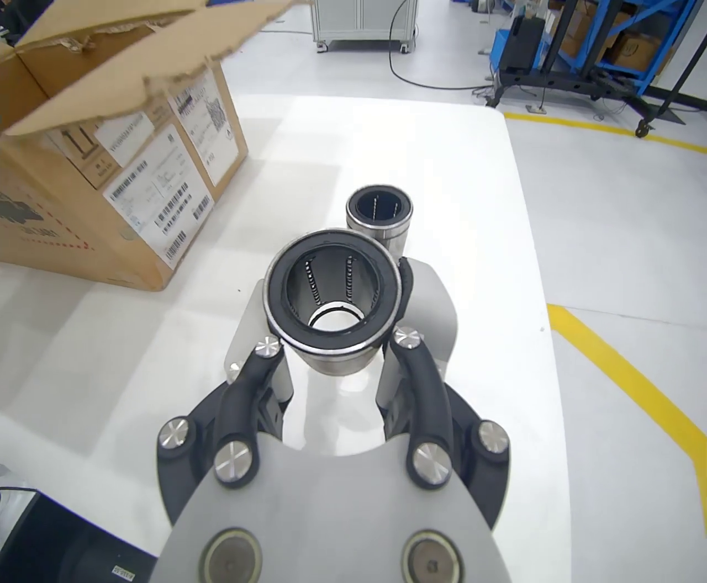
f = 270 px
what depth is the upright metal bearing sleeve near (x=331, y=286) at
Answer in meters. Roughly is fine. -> 0.13
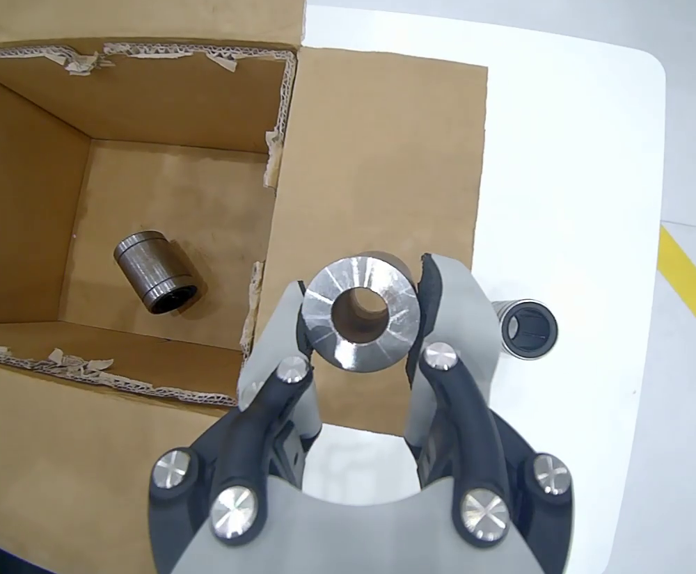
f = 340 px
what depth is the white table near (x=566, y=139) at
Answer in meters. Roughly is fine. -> 0.34
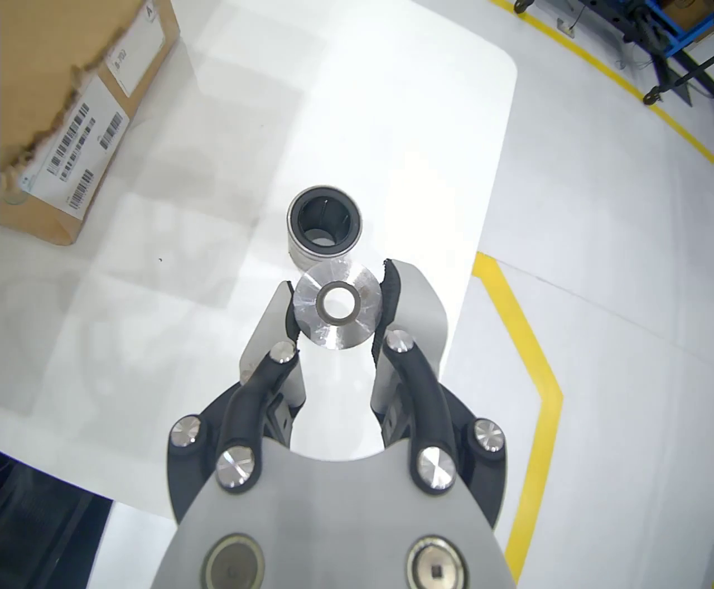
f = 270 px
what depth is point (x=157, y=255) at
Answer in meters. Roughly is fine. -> 0.22
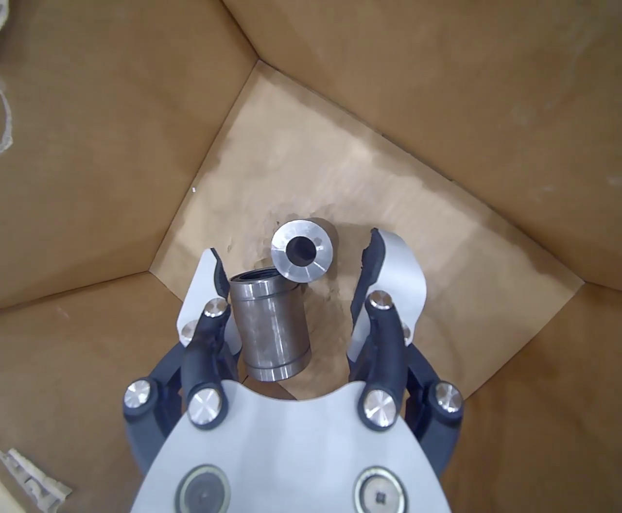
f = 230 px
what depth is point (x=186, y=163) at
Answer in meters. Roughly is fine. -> 0.18
